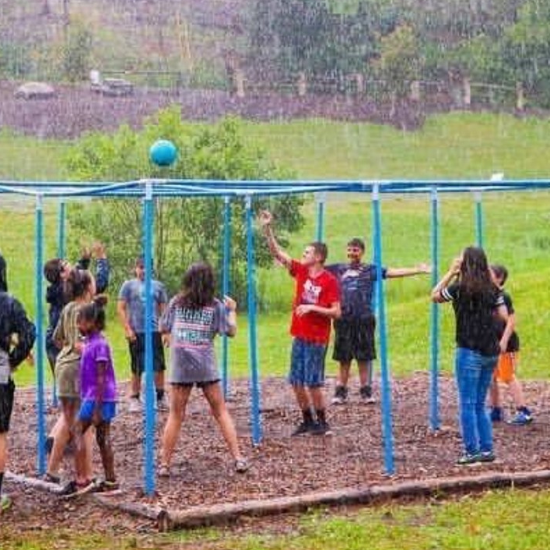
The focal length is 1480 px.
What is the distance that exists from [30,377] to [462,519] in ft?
36.1

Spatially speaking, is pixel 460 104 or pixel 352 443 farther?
pixel 460 104

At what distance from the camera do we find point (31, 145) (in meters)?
45.8

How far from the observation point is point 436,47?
62145 mm

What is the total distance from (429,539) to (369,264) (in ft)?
20.5

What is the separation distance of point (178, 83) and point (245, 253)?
32095mm

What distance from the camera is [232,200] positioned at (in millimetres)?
23792

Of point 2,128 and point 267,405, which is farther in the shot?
point 2,128

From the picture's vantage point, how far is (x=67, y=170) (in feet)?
93.7

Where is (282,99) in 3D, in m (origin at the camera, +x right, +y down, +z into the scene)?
(0.29, -6.47, 54.36)

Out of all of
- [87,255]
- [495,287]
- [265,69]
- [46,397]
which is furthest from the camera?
[265,69]

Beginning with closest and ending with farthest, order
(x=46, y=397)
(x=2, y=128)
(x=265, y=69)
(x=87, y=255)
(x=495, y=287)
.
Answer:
(x=495, y=287)
(x=87, y=255)
(x=46, y=397)
(x=2, y=128)
(x=265, y=69)

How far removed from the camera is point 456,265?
11.6m

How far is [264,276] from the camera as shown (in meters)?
27.9

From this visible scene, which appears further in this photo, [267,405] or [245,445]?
[267,405]

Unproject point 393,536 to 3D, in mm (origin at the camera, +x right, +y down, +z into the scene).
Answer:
(748, 1653, 9352)

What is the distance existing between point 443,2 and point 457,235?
34702mm

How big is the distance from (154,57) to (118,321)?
3917cm

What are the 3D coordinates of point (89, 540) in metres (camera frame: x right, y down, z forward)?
(-1.17, 1.68, 9.36)

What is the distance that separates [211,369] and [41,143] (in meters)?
36.1

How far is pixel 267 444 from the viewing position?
42.0 feet

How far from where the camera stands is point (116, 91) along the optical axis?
52.3 metres

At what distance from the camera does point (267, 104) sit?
53.2m
